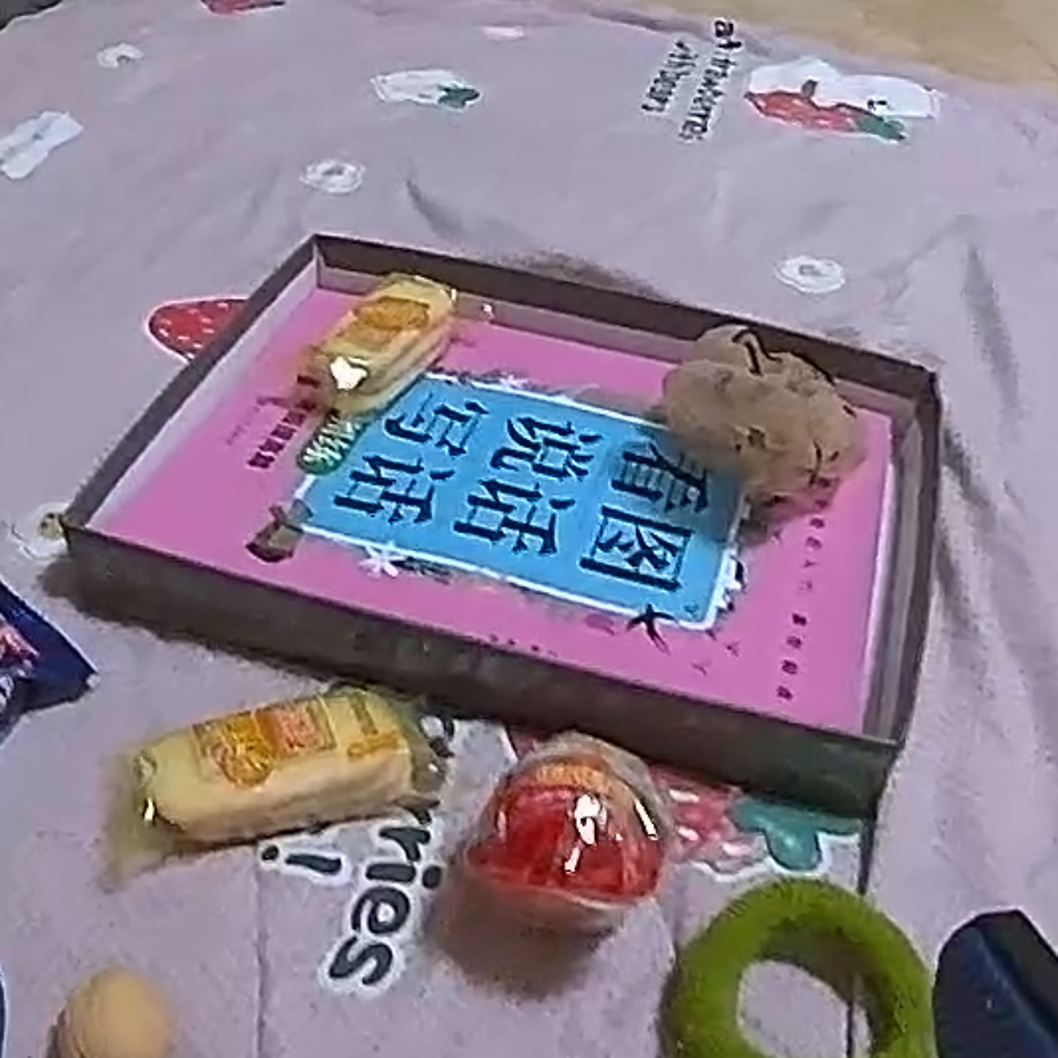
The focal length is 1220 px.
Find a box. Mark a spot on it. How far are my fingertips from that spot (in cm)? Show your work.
Where the fingertips would meet: at (486, 922), depth ~ 12.9 cm
Box: at (504, 547), depth ~ 46.6 cm
Ahead = object depth - fingertip depth = 46.6 - 12.9 = 33.7 cm
Right of the fingertips ~ 0.9 cm
Down from the fingertips ~ -5.1 cm
Total distance = sqrt(ahead**2 + right**2 + down**2) = sqrt(33.7**2 + 0.9**2 + (-5.1)**2) = 34.1 cm
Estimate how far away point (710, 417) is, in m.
0.47
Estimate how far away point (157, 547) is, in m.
0.46
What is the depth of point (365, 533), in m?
0.47
